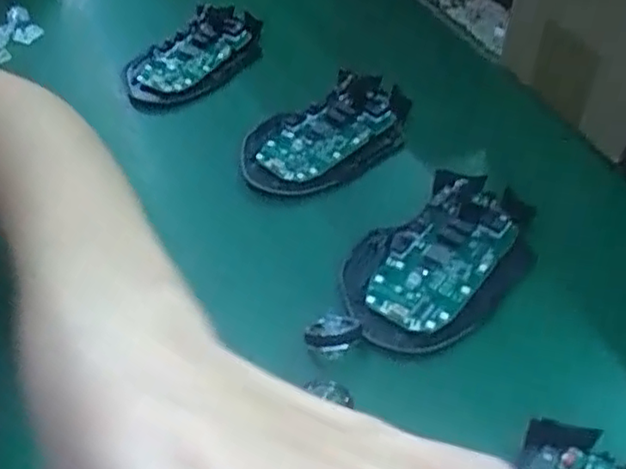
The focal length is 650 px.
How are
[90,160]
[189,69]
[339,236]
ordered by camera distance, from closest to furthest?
[90,160], [339,236], [189,69]

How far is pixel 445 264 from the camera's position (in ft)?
1.045

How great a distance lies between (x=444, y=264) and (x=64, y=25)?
1.293ft

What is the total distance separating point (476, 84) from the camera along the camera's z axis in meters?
0.512

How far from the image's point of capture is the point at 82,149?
10.34 inches

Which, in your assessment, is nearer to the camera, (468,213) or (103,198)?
(103,198)

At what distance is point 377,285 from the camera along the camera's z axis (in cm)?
31.4

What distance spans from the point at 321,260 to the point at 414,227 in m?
0.059

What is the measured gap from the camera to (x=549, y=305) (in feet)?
1.039

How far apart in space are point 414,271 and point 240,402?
17.7 cm

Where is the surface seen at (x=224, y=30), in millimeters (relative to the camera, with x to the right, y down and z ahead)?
(-63, -146, 461)

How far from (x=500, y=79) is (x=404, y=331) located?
0.752 feet

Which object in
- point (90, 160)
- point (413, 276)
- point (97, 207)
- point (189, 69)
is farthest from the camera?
point (189, 69)

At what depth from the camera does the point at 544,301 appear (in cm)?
31.9

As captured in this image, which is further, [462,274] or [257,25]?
[257,25]

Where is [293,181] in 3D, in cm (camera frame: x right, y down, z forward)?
(-1.1, -3.0, 37.0)

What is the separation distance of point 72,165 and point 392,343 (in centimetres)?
15.6

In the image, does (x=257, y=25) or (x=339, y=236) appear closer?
(x=339, y=236)

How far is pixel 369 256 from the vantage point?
33.6 cm

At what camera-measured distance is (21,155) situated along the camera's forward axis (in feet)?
0.811

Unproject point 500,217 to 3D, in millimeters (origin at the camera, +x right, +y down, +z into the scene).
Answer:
(95, -9, 329)

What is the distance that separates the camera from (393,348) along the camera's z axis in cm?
29.5

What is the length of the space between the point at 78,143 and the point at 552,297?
23.1 centimetres
